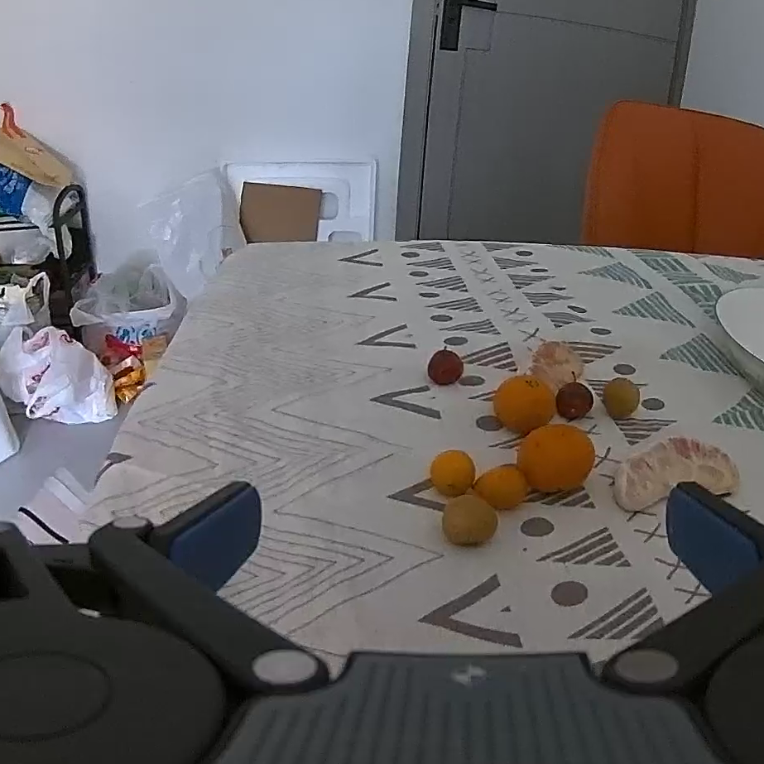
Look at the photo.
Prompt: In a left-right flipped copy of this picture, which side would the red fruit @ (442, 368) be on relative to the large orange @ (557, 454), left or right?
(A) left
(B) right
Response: B

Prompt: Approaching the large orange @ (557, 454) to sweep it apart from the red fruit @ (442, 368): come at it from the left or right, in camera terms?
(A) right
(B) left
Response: B

